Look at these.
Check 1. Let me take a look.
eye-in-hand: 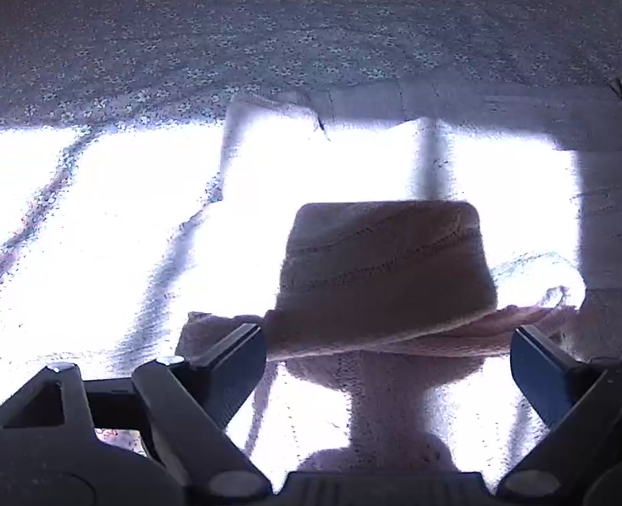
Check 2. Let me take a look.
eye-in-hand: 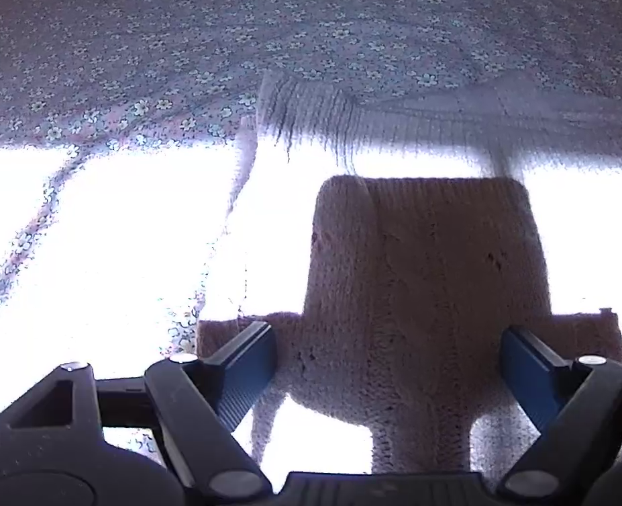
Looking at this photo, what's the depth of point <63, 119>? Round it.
12 in
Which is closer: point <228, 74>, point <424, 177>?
Point <424, 177>
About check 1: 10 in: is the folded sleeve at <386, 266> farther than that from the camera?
No
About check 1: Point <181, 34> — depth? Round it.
16 in
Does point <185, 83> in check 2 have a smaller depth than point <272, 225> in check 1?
No
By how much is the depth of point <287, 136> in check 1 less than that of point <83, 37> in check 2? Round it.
3 in
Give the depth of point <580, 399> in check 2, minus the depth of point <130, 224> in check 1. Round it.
-7 in
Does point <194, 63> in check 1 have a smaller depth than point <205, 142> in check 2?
No
